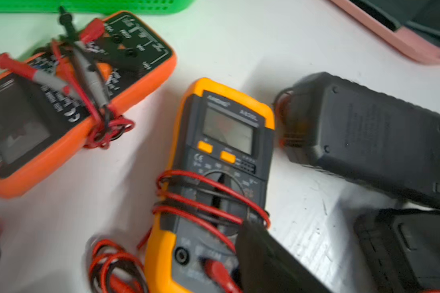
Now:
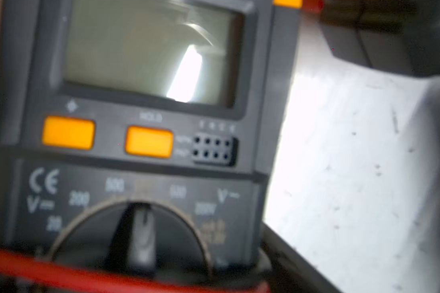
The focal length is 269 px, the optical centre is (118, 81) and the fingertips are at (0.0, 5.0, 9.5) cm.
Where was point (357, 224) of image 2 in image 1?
[309, 257]
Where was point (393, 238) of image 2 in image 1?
[329, 272]
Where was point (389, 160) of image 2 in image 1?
[323, 227]
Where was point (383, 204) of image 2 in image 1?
[322, 250]
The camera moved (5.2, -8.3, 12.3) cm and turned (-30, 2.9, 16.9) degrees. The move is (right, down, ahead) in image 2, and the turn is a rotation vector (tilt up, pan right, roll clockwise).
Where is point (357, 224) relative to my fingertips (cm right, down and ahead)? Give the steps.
Match in image 1: (309, 257)
Lens distortion: small
With the camera's turn undone = (309, 257) rotated by (30, -2.9, -16.9) degrees = (285, 46)
Parallax in y = 46 - 224 = -178 px
Pixels from centre = 46 - 81 = -35 px
Depth = (focal length × move down - pixels from centre × move ahead) / parallax = (269 × (-8.3) - (-35) × 12.3) / (-178) = (-2232.7 - (-430.5)) / (-178) = -1802.2 / (-178) = 10.1 cm
Right of the camera ≈ 9.0 cm
Down from the camera ≈ 5.0 cm
Offset = (right, down, depth) - fingertips = (9.0, 5.0, 10.1) - (0.0, 5.0, 9.5) = (9.0, 0.0, 0.6) cm
If I closed now, would that point be between the fingertips? no
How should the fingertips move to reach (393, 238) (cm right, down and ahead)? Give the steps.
Match in image 1: (329, 272)
Lens distortion: small
With the camera's turn undone = (329, 272) rotated by (30, -2.9, -16.9) degrees = (301, 52)
Parallax in y = 52 - 238 = -186 px
Pixels from centre = 52 - 81 = -29 px
Depth = (focal length × move down - pixels from centre × move ahead) / parallax = (269 × (-8.3) - (-29) × 12.3) / (-186) = (-2232.7 - (-356.7)) / (-186) = -1876 / (-186) = 10.1 cm
Right of the camera ≈ 10.4 cm
Down from the camera ≈ 5.6 cm
Offset = (right, down, depth) - fingertips = (10.4, 5.6, 10.1) - (0.0, 5.0, 9.5) = (10.4, 0.6, 0.6) cm
If I closed now, would that point be between the fingertips? no
